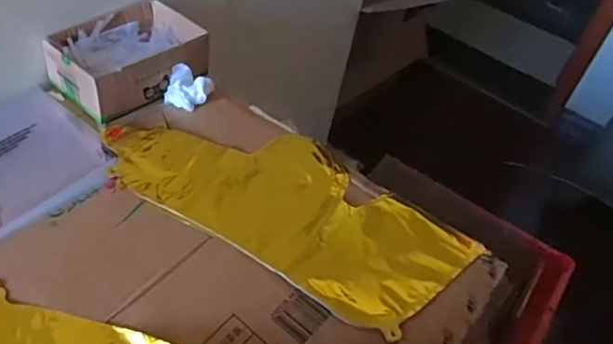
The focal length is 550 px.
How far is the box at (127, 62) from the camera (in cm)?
73.5
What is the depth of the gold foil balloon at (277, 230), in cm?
61.5
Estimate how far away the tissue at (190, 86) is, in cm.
72.2
